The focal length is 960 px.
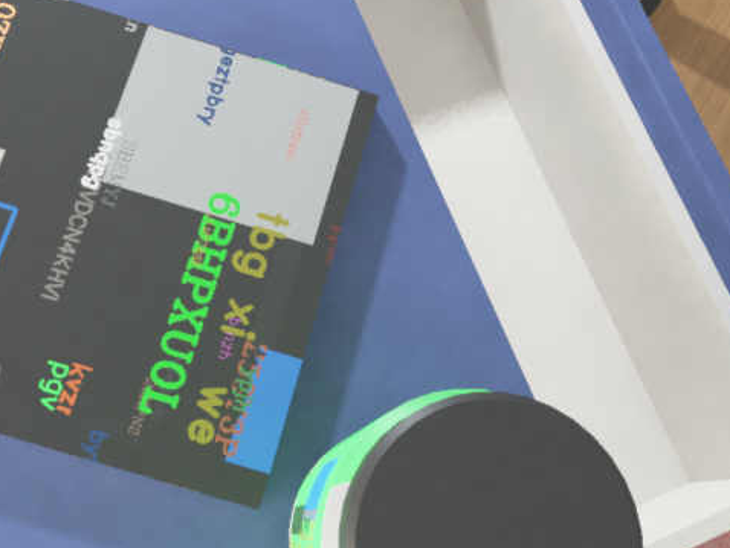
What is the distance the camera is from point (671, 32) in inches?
35.76

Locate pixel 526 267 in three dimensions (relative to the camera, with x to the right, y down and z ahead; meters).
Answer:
(0.085, -0.003, 0.511)

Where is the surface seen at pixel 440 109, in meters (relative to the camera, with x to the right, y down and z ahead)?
(0.041, -0.090, 0.526)

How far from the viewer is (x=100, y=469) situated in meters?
0.324

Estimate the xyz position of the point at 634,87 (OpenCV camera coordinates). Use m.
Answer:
(0.119, -0.082, 0.429)

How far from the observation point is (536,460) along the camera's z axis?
21.7 cm

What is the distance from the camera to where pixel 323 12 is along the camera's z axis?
37.9 centimetres

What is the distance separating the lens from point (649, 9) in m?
0.871

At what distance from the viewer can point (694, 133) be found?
1.345 feet

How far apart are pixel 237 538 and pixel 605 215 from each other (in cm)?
25.1

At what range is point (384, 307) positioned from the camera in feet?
1.158

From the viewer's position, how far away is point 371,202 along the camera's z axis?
0.362 meters

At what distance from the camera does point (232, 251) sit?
0.338 m
